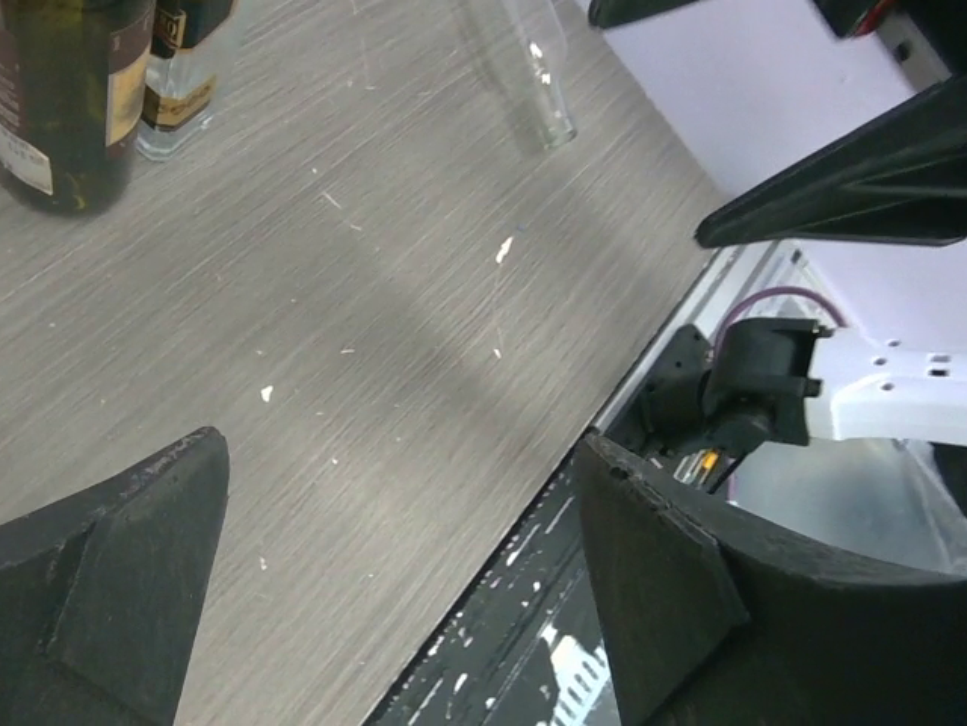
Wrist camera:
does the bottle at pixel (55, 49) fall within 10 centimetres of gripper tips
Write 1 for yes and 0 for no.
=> 0
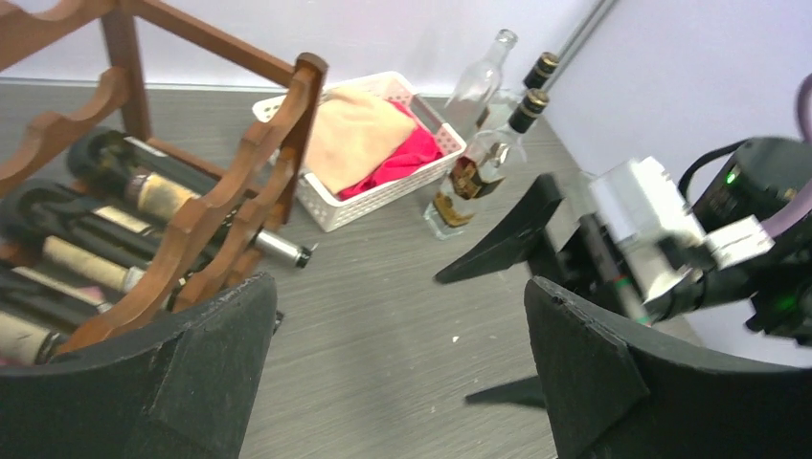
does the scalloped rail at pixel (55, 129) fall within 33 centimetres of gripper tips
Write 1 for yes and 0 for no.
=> 0
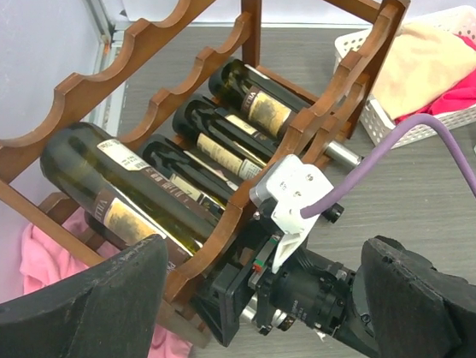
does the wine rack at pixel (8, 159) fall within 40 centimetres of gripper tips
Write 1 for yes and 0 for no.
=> 1
